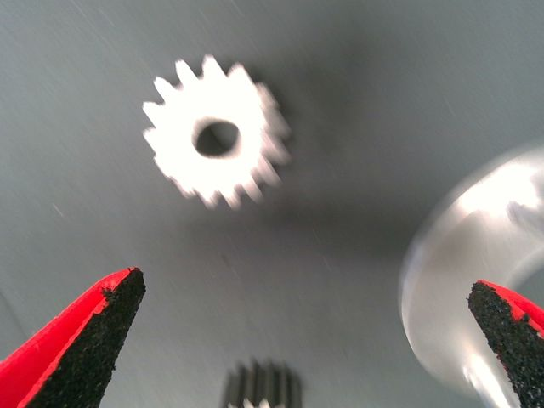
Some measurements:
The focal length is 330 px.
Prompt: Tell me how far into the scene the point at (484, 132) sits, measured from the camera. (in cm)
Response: 12.1

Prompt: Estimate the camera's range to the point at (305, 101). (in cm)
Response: 11.7

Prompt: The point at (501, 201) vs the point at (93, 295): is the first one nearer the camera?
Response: No

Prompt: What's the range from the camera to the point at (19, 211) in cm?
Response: 13.8

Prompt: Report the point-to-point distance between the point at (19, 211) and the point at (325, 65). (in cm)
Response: 13.7

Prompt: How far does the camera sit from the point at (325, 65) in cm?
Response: 11.2

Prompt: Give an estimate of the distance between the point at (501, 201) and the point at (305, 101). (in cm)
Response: 8.6

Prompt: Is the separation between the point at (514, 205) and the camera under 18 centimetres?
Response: Yes

